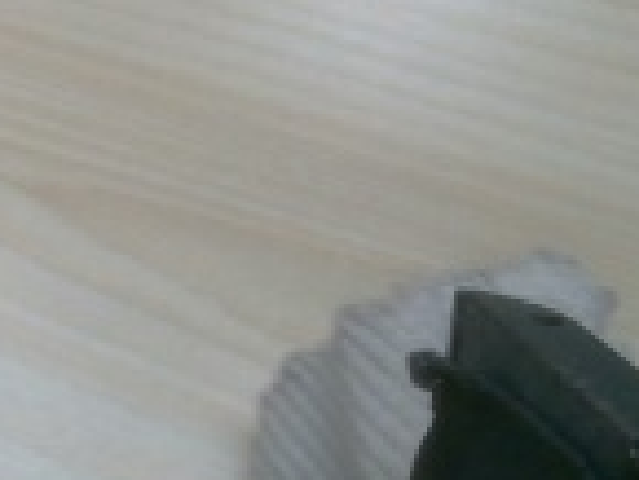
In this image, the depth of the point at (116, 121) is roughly 20.3 centimetres.
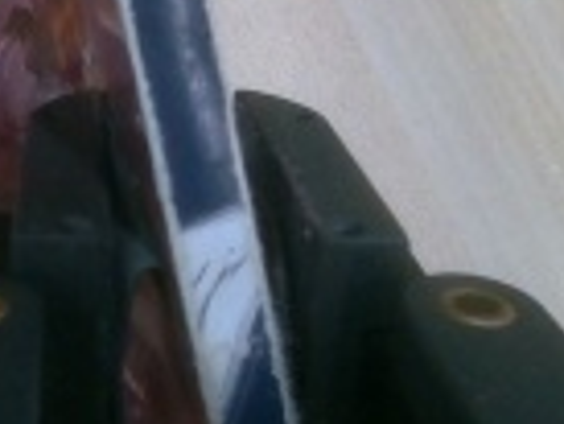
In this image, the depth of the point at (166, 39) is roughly 8.5 centimetres.
